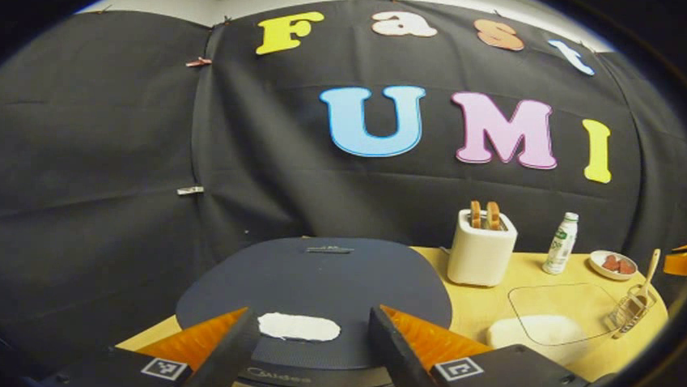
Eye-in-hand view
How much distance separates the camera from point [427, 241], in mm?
836 millimeters, roughly.
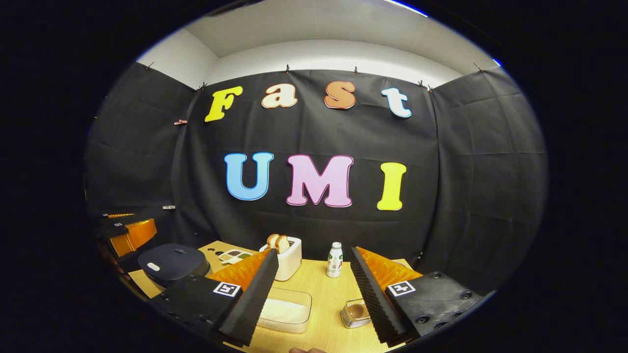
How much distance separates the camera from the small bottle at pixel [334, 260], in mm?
557 millimeters, roughly.
